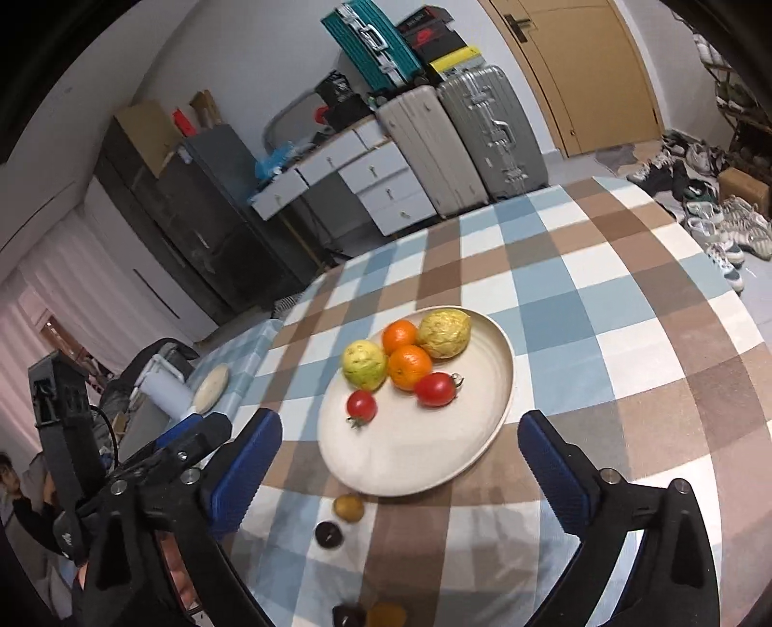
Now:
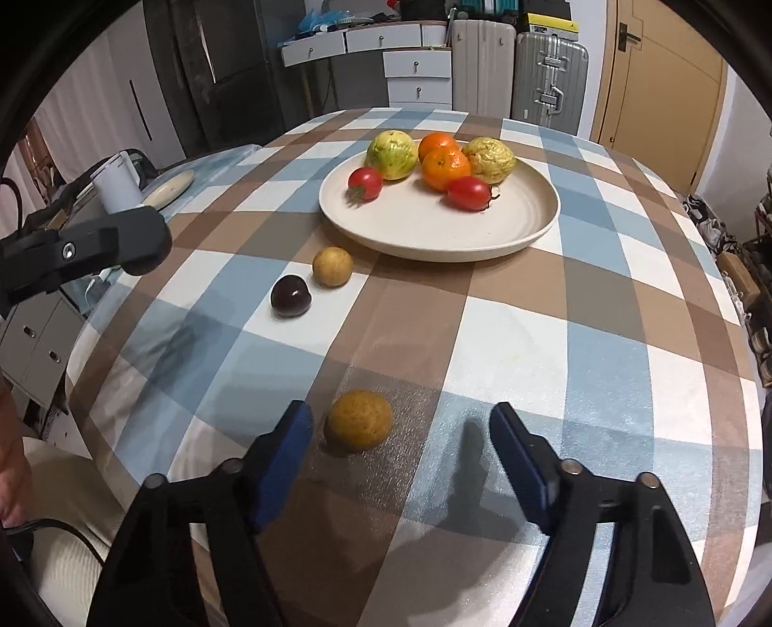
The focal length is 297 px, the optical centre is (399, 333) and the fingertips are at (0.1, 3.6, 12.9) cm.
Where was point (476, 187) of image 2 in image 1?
[438, 385]
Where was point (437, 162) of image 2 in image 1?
[397, 371]
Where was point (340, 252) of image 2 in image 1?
[349, 501]
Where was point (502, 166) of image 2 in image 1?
[456, 340]
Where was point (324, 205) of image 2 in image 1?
[326, 450]
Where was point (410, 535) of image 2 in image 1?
out of view
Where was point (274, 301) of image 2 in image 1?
[319, 540]
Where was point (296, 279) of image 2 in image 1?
[328, 524]
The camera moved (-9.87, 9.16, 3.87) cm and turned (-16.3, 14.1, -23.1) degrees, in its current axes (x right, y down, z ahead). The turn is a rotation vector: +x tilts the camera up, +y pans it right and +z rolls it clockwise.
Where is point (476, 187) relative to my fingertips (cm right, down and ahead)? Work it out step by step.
In image 1: (438, 385)
Lens distortion: too large to triangulate
Depth by eye: about 21.4 cm
Right of the camera: about 6.3 cm
Down from the camera: about -11.8 cm
From the fingertips = (right, down, depth) - fingertips = (6.3, -11.8, 21.4) - (0.1, 3.6, 12.9) = (6.2, -15.4, 8.5) cm
Between the fingers? no
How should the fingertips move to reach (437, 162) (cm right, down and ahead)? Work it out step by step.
In image 1: (397, 371)
Lens distortion: significant, but it mostly cancels in the depth
Without the rotation = (397, 371) rotated by (16.3, -14.1, 23.1) degrees = (325, 268)
Disparity in x = 325 - 437 = -112 px
Pixels from centre = 325 - 399 = -74 px
Depth = (focal length * move right - pixels from centre * move ahead) / disparity = (297 * (-9.87) - (-74) * 3.87) / (-112) = (-2931.39 - (-286.38)) / (-112) = -2645.01 / (-112) = 23.6 cm
Right of the camera: about 3.4 cm
Down from the camera: about -15.5 cm
From the fingertips = (right, down, depth) - fingertips = (3.4, -15.5, 23.6) - (0.1, 3.6, 12.9) = (3.3, -19.1, 10.7) cm
Between the fingers? no
